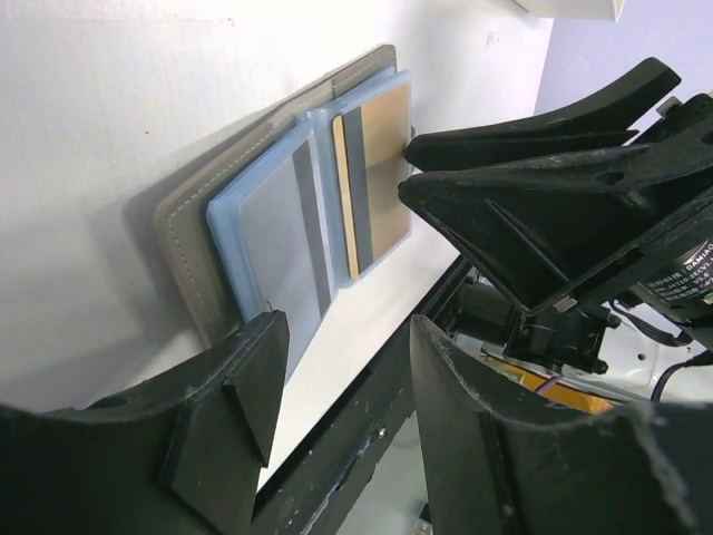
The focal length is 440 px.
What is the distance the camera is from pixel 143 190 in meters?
0.12

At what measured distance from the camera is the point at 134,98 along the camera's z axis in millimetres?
111

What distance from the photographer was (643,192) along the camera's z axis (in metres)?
0.16

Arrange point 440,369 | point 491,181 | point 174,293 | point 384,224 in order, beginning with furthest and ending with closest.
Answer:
point 384,224 → point 491,181 → point 174,293 → point 440,369

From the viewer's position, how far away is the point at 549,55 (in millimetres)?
606

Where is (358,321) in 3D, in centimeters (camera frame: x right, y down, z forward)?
(-0.2, 3.2, 27.8)

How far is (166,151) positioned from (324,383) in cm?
17.5

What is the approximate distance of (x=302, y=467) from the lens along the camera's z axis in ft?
0.88

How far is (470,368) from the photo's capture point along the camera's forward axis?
94mm

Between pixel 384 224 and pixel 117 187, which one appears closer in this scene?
pixel 117 187

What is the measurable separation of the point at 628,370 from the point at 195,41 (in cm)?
43.1

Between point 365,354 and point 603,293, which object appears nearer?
point 603,293

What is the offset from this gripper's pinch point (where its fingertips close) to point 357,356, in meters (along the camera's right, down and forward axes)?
(0.002, 0.040, 0.143)

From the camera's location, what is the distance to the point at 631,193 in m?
0.16

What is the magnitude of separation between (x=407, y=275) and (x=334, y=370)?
0.10 meters

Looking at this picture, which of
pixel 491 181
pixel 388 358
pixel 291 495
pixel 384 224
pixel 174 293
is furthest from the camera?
pixel 388 358

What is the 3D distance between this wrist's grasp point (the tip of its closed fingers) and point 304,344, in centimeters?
5.5

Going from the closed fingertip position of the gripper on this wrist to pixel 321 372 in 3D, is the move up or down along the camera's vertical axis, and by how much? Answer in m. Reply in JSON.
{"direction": "down", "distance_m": 0.042}

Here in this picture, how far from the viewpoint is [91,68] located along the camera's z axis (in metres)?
0.10

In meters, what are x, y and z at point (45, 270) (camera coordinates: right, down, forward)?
(-0.076, 0.000, 0.103)

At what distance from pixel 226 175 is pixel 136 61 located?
3.8 cm

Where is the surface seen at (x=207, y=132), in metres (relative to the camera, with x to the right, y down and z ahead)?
(-0.047, -0.043, 0.134)

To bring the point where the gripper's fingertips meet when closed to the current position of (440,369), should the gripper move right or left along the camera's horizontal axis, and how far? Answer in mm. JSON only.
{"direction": "right", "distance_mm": 22}

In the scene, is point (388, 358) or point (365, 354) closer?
point (365, 354)

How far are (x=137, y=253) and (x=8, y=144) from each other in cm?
4.1

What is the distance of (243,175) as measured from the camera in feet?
0.45

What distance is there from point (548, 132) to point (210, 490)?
0.20 m
